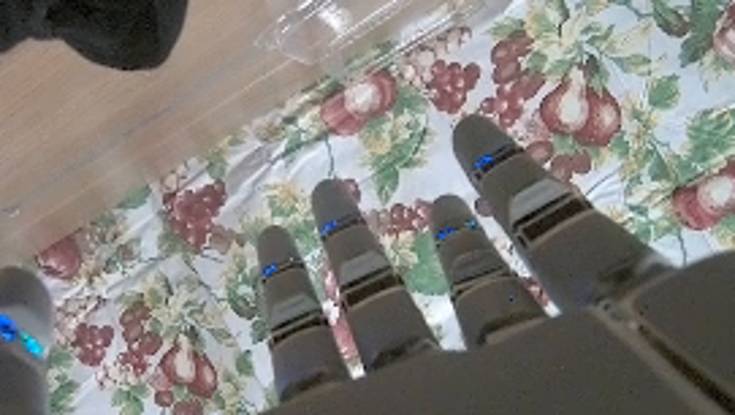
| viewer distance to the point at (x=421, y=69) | 752 mm |
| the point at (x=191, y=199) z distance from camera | 761 mm |
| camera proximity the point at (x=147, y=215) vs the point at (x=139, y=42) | The point at (x=139, y=42) |
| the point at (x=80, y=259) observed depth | 790 mm |
